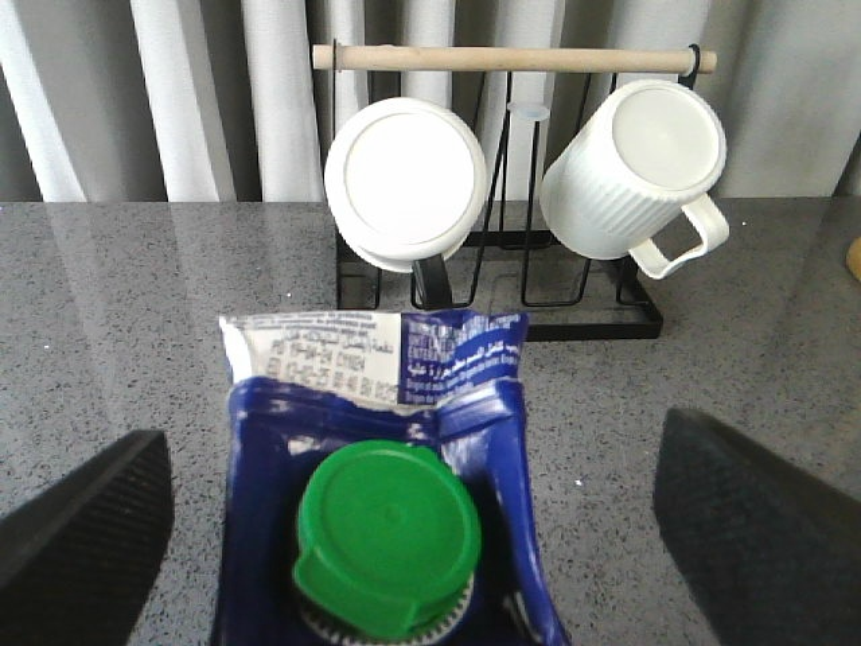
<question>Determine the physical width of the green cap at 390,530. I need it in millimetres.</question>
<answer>Roughly 29 mm.</answer>
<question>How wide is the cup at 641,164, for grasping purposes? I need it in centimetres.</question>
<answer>Roughly 10.0 cm.</answer>
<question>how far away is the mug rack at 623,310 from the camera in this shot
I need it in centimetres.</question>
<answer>Roughly 47.9 cm.</answer>
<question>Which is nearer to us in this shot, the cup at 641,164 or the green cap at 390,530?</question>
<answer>The green cap.</answer>
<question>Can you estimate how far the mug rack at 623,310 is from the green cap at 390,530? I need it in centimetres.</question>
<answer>Roughly 40.1 cm.</answer>
